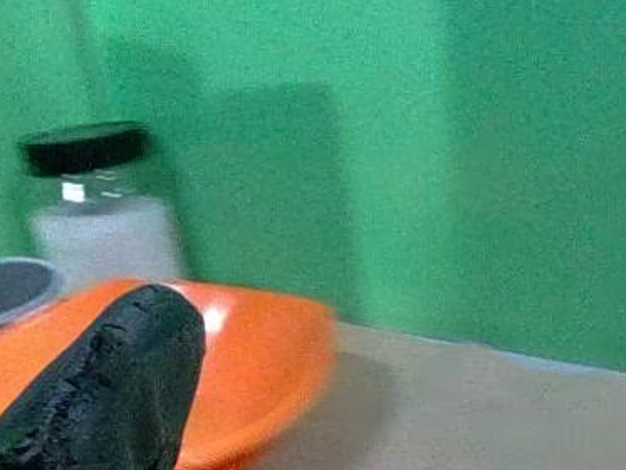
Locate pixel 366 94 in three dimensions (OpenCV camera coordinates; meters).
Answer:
(0.034, -0.088, 0.432)

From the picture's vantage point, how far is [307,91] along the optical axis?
46.2cm

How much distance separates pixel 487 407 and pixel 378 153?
17.6cm

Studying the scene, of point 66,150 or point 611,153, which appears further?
point 66,150

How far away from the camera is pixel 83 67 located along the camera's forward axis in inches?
23.96

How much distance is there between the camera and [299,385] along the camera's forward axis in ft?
1.019

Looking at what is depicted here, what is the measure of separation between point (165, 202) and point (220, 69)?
0.115m

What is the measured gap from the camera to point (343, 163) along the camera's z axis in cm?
46.0

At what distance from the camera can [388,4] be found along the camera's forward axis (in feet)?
1.325

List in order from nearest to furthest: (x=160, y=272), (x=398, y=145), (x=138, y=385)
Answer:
(x=138, y=385), (x=398, y=145), (x=160, y=272)

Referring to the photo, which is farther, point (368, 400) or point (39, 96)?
point (39, 96)

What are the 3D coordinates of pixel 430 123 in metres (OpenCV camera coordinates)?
(0.071, -0.067, 0.407)

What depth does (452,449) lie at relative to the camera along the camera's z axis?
0.322m

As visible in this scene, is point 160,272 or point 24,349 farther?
point 160,272

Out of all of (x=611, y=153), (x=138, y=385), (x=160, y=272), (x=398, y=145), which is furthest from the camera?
(x=160, y=272)

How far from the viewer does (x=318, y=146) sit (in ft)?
1.543

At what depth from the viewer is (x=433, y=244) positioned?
0.430m

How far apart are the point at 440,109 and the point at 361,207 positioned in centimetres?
9.2

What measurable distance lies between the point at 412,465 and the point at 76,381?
27.3 centimetres

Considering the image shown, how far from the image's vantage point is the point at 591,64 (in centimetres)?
33.5

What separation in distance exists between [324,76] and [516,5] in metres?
0.139

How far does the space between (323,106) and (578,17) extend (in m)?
0.178

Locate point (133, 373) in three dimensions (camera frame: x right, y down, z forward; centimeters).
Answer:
(-2.0, 1.5, 7.7)
